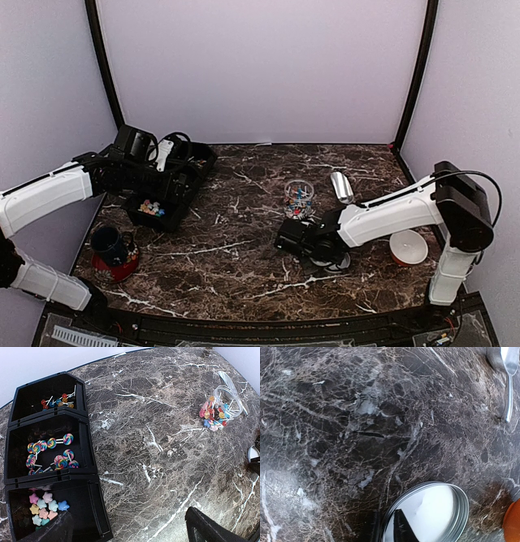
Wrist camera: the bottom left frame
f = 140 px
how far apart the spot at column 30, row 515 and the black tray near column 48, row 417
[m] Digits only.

0.21

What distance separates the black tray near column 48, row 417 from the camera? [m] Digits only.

0.23

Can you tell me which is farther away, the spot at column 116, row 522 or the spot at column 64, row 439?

spot at column 64, row 439

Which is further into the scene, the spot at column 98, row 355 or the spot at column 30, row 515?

spot at column 98, row 355

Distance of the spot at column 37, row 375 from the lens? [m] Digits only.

0.35

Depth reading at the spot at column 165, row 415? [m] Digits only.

0.34

